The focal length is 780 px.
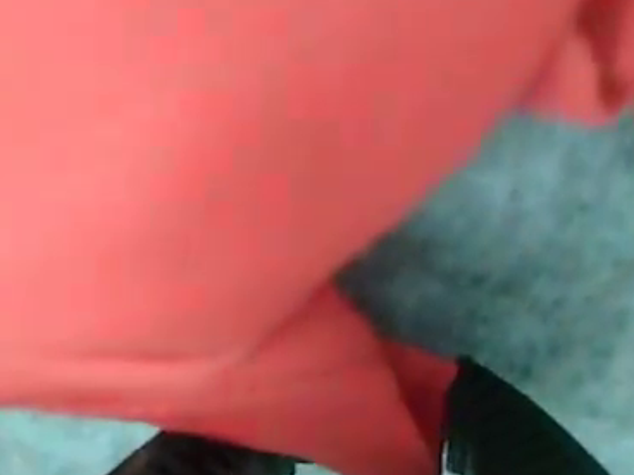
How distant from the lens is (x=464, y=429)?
0.11 meters

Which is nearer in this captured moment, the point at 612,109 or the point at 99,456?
the point at 612,109

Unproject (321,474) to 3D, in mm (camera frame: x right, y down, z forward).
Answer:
(1, 41, 132)

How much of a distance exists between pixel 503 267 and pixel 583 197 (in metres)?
0.01

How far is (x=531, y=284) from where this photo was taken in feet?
0.35

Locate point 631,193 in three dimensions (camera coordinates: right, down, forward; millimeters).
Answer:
(39, -6, 96)

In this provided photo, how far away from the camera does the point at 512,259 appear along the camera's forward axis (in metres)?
0.10

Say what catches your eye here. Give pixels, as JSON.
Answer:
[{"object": "red shirt", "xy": [164, 129]}]

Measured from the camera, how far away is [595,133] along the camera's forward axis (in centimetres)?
9.2

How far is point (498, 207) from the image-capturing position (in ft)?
0.33

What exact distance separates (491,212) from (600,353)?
30 millimetres

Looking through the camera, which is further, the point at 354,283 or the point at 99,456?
the point at 99,456

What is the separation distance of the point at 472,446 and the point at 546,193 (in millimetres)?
35

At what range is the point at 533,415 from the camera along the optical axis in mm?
109

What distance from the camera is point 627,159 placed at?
0.09 meters

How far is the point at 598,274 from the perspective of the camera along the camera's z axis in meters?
0.10

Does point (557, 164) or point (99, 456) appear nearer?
point (557, 164)
